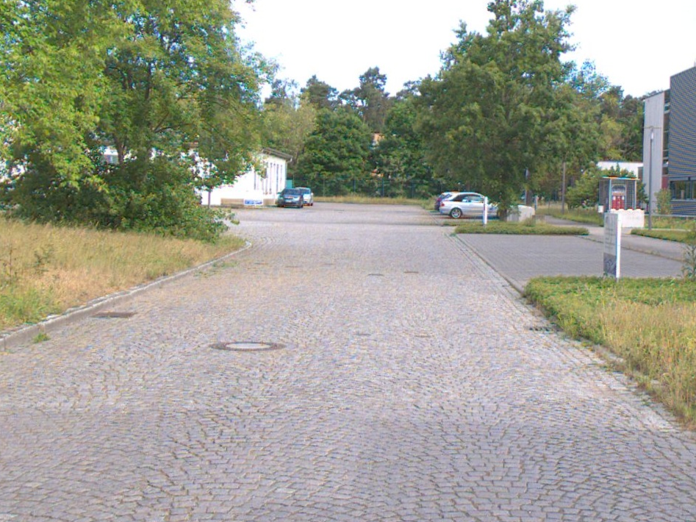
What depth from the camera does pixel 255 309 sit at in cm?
1661

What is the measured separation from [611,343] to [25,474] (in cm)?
747

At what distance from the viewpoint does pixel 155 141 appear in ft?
89.5

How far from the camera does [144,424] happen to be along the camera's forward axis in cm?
818

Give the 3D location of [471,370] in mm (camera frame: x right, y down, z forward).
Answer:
(1129, 952, 10863)

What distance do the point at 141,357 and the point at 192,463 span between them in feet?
15.8

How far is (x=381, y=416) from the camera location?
27.3 ft

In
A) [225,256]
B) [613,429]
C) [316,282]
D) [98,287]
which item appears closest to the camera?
[613,429]

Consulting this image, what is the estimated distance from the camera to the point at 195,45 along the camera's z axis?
26911 millimetres

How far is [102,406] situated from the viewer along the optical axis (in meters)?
9.09

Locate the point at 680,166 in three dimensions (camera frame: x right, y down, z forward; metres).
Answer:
(20.12, -5.43, 70.55)

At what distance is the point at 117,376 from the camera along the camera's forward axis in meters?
10.4

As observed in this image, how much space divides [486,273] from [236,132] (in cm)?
812

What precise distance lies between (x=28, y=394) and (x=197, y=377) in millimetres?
1437

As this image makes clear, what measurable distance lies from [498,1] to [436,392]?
50289mm

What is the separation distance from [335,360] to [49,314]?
13.9 feet

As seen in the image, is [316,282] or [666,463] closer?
[666,463]

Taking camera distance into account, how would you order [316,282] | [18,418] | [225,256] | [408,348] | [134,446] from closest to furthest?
[134,446] < [18,418] < [408,348] < [316,282] < [225,256]

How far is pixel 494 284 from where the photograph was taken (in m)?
22.3

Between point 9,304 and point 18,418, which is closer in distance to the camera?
point 18,418

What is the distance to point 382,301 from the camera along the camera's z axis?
17941 mm

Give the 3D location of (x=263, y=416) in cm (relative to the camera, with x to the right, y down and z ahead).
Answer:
(-59, 103, 842)

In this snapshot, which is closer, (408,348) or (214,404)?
(214,404)
